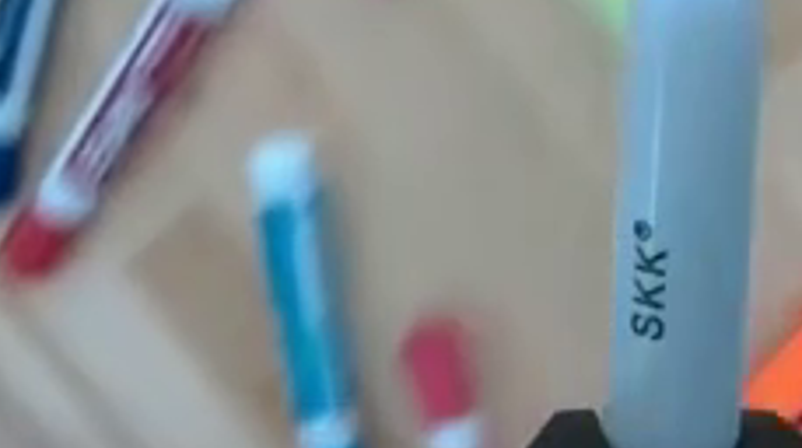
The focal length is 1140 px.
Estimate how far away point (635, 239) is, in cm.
8.9
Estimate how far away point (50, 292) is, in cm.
35.6
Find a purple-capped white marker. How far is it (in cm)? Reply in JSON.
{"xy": [698, 1], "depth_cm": 8.2}
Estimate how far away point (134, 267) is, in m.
0.348
